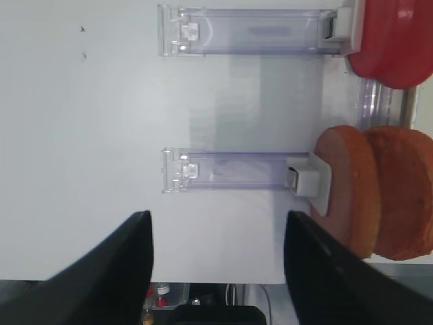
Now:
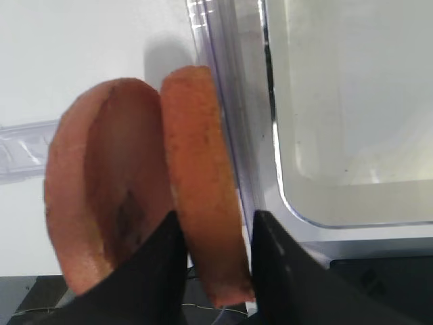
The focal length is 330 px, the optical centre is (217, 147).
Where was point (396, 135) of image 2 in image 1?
out of view
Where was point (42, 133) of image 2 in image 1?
[232, 158]
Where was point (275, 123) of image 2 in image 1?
hidden
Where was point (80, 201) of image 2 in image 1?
[374, 175]
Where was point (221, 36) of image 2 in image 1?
[371, 117]
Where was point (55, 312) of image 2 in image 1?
on the gripper
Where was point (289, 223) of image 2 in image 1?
hidden
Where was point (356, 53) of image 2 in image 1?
out of view
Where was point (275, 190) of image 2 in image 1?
hidden
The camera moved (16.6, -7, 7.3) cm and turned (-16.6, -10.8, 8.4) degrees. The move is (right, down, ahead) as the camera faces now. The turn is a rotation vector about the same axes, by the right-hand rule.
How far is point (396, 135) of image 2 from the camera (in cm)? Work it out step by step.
In image 1: out of view, so can't triangulate
Estimated depth ≈ 17.3 cm
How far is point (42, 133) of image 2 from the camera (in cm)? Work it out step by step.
In image 1: (232, 158)
Lens distortion: small
With the camera's turn undone = (232, 158) rotated by (16.6, 10.8, -8.4) degrees = (292, 52)
Shift in x = 292 - 42 = 250 px
Pixels from centre = 292 - 217 = 75 px
Depth = (focal length · move right - pixels from centre · move ahead) / shift = (330 · 16.6 - 75 · 7.3) / 250 = (5478 - 547.5) / 250 = 4930.5 / 250 = 19.7 cm
